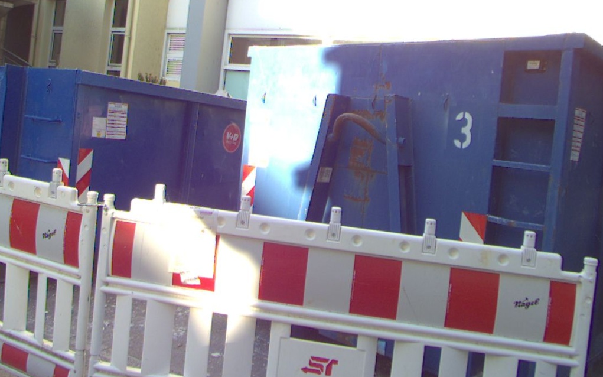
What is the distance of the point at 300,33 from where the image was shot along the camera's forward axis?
11241mm

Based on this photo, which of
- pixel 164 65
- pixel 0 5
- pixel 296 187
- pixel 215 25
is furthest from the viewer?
pixel 164 65

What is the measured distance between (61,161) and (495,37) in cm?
772

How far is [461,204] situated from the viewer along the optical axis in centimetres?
342

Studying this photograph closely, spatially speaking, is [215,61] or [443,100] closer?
[443,100]

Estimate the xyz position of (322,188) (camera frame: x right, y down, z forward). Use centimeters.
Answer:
(13, 0, 393)

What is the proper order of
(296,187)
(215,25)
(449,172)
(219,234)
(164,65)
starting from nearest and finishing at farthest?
1. (449,172)
2. (296,187)
3. (219,234)
4. (215,25)
5. (164,65)

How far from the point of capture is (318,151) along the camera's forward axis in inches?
153

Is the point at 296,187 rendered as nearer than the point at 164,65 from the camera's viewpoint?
Yes

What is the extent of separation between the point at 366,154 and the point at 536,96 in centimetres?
108

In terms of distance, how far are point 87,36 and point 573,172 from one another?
38.0 ft

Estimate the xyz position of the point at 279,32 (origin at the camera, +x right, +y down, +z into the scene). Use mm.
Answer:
(-450, -2988, 11442)

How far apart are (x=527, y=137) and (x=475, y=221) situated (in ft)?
1.80

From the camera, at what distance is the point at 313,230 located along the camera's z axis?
13.0 ft

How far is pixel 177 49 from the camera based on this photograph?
12.7m

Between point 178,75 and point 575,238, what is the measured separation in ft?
34.3

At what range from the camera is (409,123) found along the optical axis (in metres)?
3.61

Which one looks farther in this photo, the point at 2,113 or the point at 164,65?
the point at 164,65

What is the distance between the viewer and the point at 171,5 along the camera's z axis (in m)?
12.6

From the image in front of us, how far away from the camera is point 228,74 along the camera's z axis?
39.7 feet

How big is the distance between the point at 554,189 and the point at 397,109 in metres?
0.96

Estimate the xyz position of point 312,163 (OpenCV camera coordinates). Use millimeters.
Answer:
(73, -169, 4119)

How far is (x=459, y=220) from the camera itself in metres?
3.43
